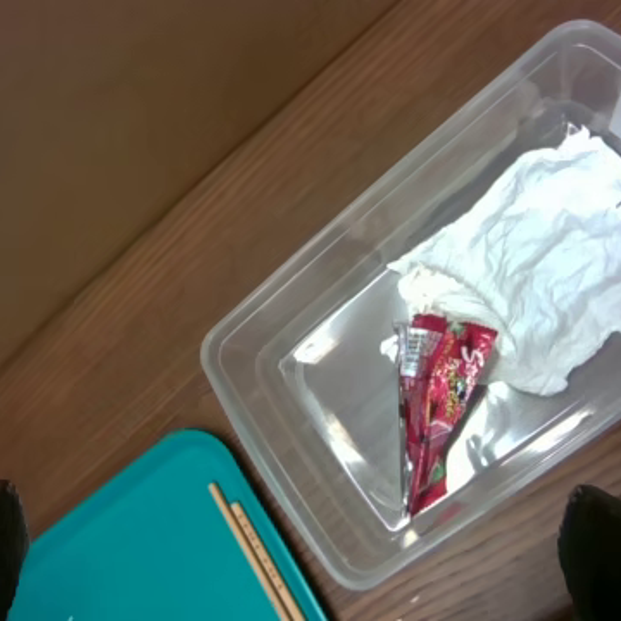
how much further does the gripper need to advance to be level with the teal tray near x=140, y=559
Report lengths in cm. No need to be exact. about 28 cm
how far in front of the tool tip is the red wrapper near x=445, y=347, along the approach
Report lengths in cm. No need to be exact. about 25 cm
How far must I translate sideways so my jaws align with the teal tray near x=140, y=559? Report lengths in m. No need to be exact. 0.13 m to the left
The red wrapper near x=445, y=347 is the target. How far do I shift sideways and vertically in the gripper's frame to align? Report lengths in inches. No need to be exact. 4 in to the right; 4 in down
